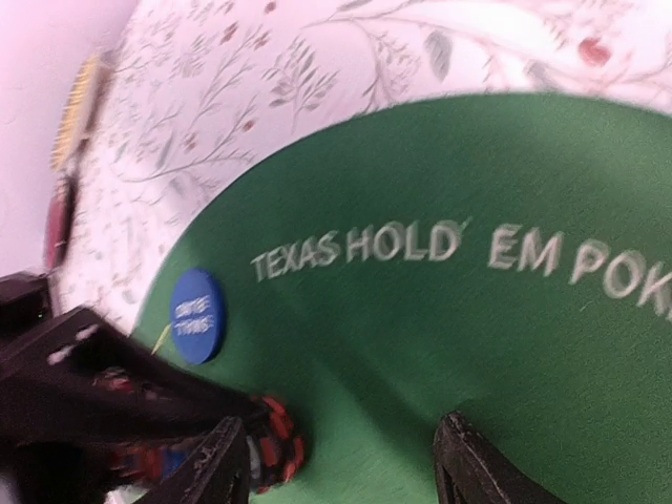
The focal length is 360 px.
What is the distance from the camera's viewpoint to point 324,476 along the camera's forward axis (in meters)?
0.116

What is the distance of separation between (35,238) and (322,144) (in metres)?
0.718

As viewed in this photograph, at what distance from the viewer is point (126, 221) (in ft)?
0.834

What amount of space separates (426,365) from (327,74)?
0.121 metres

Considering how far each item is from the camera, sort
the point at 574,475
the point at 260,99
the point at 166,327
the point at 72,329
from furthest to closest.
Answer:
the point at 166,327 > the point at 260,99 > the point at 72,329 > the point at 574,475

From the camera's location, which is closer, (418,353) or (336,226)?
(418,353)

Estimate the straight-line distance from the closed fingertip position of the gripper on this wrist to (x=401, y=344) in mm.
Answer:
32

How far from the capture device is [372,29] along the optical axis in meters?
0.130

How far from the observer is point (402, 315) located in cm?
10.7

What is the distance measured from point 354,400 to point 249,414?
0.035 meters

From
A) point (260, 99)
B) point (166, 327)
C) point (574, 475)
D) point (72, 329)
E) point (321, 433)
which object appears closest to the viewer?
point (574, 475)

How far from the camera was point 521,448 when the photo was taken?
0.080 metres

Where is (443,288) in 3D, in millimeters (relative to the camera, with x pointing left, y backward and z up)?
(-31, -101, -11)

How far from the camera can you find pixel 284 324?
5.35 inches

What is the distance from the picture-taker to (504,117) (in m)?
0.095

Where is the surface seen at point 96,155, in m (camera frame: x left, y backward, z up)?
(0.290, -0.353, 0.113)

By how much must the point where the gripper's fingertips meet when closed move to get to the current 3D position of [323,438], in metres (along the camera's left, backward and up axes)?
(0.006, -0.025, -0.016)

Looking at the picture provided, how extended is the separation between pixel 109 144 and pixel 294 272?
32.0 centimetres

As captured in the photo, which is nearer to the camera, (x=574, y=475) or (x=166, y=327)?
(x=574, y=475)

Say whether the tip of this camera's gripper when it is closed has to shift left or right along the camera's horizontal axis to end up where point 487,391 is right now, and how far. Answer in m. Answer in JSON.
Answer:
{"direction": "right", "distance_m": 0.040}

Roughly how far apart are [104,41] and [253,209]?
0.574 m

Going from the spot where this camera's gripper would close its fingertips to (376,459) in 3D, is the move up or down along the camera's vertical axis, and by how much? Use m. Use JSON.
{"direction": "down", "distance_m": 0.017}

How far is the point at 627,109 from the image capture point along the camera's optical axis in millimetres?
72

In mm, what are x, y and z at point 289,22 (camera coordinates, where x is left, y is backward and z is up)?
(26, -164, 121)

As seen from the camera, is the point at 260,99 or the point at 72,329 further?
the point at 260,99

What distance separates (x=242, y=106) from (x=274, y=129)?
0.118ft

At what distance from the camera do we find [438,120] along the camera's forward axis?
10.8 cm
